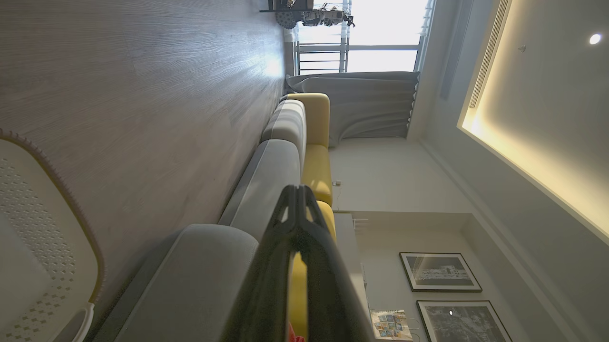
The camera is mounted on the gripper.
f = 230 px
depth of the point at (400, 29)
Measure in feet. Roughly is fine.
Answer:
11 feet
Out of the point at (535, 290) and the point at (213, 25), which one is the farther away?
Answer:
the point at (535, 290)
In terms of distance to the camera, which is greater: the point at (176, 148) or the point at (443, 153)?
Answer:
the point at (443, 153)
